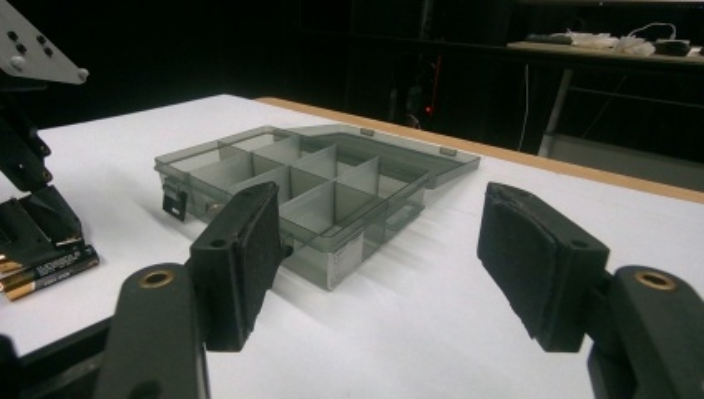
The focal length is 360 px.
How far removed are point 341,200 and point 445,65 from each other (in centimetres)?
168.3

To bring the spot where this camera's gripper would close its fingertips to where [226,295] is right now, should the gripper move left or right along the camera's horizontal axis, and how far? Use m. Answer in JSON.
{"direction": "left", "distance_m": 0.034}

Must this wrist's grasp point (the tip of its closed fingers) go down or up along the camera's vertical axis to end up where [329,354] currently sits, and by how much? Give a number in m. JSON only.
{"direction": "down", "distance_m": 0.074}

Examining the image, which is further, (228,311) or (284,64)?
(284,64)

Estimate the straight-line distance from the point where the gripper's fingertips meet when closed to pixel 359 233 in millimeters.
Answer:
111

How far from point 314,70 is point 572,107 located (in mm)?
1158

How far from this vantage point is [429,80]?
207.5 centimetres

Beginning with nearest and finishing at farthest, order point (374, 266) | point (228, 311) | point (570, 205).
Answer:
point (228, 311) → point (374, 266) → point (570, 205)

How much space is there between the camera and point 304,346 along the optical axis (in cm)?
19.0

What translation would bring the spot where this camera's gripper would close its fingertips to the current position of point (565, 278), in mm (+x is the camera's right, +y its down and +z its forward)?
(33, 9, -42)

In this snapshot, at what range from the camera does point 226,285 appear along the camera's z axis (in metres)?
0.071

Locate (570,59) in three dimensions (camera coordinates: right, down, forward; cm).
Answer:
(61.2, -39.2, 100.1)

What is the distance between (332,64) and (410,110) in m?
0.819

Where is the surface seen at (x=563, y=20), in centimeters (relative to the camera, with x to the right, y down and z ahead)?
(87.5, -73.5, 147.4)

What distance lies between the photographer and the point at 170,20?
3.860 feet

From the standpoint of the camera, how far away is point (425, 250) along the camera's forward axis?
26.9cm

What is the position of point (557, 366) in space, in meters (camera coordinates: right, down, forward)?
(0.106, 0.086, 0.184)

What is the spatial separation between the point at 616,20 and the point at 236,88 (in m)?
1.515

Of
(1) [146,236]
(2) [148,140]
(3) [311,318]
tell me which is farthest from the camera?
(2) [148,140]

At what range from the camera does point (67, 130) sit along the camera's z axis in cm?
48.2

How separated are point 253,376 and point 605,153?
1.668 m

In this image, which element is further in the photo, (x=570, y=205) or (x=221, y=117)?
(x=221, y=117)

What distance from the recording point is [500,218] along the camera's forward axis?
0.301 ft

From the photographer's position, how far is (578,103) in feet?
5.243

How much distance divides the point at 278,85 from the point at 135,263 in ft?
4.730

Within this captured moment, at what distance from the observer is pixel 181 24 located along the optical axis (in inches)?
47.64
